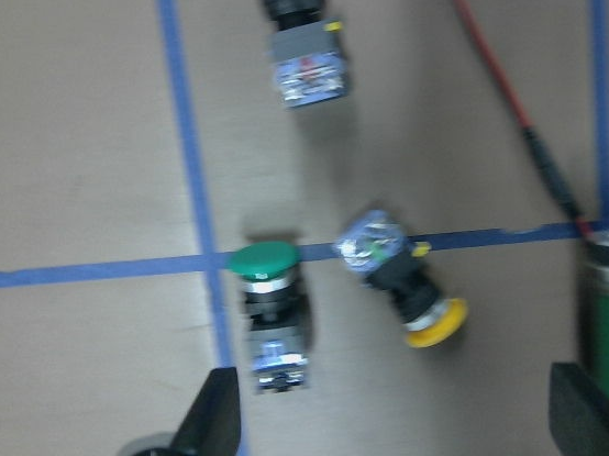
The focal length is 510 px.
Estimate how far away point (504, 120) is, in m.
0.296
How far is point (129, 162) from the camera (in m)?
0.294
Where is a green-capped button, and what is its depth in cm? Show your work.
Pixel: (263, 260)
Endpoints: (230, 269), (298, 252)
Span in the image = sqrt((298 - 230)^2 + (269 - 252)^2) = 70 px
Actual span: about 3.7 cm
Distance from the camera = focal length * actual span / span in the image = 510 * 3.7 / 70 = 27.0 cm
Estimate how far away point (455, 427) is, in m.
0.325
